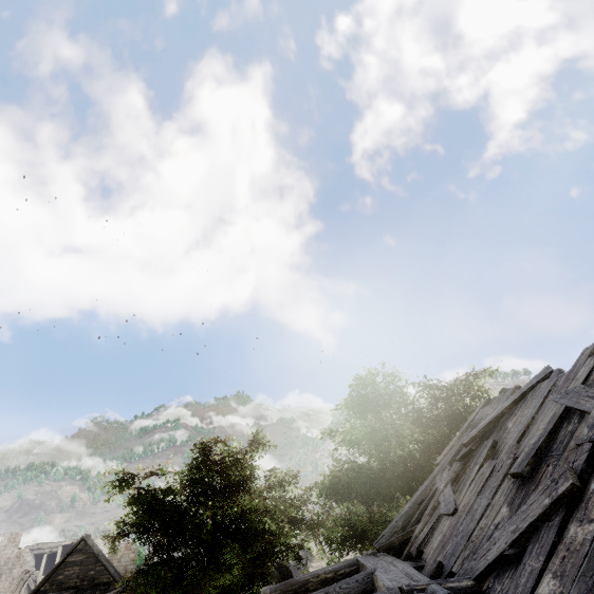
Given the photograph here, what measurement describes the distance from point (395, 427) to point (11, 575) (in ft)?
149

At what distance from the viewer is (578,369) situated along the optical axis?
19.4 feet

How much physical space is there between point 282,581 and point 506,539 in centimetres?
585

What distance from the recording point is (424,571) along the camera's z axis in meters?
5.64

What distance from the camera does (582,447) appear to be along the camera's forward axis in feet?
13.1

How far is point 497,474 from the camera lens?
5711mm

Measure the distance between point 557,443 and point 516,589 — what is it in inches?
85.2

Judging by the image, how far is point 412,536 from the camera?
7186 millimetres

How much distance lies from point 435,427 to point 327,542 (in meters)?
6.10

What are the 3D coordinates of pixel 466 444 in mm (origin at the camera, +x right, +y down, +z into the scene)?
(3895, 3436, 7860)

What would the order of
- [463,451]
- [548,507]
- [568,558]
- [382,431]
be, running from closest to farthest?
[568,558] → [548,507] → [463,451] → [382,431]

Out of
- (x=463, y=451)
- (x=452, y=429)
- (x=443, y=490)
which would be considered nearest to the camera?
(x=443, y=490)

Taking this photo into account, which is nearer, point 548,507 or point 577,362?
point 548,507

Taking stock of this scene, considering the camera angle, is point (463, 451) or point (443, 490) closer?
point (443, 490)

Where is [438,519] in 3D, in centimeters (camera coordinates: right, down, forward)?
(277, 442, 669)

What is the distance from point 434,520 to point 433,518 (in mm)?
149

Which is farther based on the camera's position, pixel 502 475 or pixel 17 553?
pixel 17 553

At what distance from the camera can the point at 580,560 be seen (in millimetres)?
3100

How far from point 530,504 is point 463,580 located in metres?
1.26

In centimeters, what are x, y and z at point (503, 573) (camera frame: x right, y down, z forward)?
(236, 318, 390)

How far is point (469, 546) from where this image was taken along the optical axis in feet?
16.2

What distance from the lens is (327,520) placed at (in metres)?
11.7

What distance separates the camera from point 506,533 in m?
4.14
